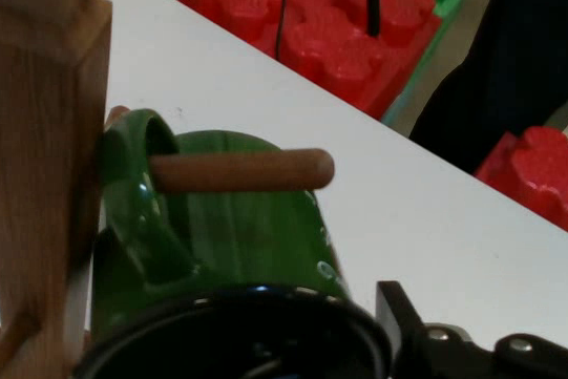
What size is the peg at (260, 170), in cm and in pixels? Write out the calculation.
Real size: about 4.2 cm
Endpoints: (152, 173), (334, 168)
Size in the image = sqrt((334 - 152)^2 + (173 - 168)^2) = 182 px
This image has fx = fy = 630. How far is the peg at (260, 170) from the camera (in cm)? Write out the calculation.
Depth = focal length * real size / size in the image = 630 * 4.2 / 182 = 14.5 cm
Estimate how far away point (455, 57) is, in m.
1.159
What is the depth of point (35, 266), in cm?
17.7
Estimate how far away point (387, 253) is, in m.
0.537
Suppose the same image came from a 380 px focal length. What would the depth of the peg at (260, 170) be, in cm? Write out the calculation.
Depth = focal length * real size / size in the image = 380 * 4.2 / 182 = 8.8 cm
